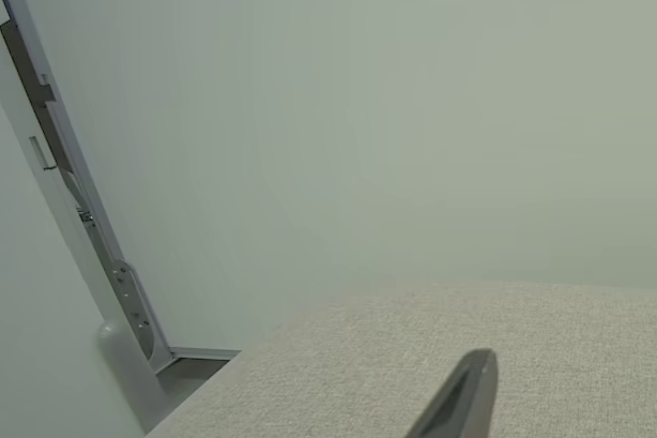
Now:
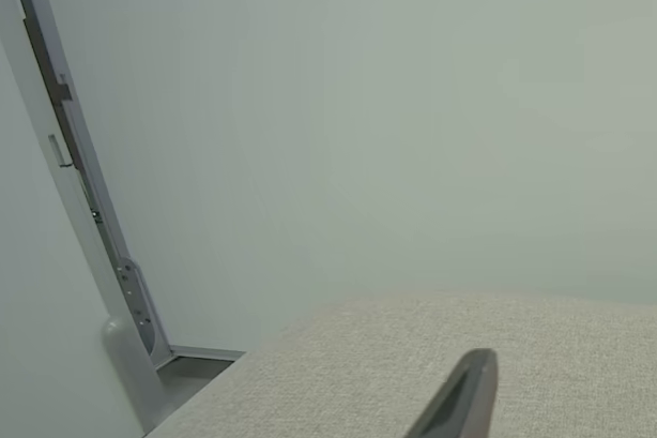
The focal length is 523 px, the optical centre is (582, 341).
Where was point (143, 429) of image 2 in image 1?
[141, 436]
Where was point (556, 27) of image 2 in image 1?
[547, 2]
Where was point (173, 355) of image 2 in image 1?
[174, 356]
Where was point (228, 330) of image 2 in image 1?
[228, 327]
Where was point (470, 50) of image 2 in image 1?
[458, 31]
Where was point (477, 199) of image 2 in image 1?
[473, 186]
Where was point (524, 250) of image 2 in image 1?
[523, 237]
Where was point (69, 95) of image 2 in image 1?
[52, 96]
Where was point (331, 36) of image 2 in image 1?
[314, 23]
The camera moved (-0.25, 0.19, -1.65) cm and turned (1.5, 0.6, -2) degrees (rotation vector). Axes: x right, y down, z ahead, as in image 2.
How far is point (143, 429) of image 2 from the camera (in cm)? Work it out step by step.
Same point in image 1: (141, 436)
Lens distortion: too large to triangulate
Estimated depth ~ 67.3 cm
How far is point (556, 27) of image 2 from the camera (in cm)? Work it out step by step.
Same point in image 1: (547, 2)
Lens distortion: small
Without the rotation = (547, 2) rotated by (-1.5, -0.6, 2) degrees = (554, 20)
Shift in y = 20 - 27 = -7 px, too small to triangulate
Estimated depth ~ 61.8 cm
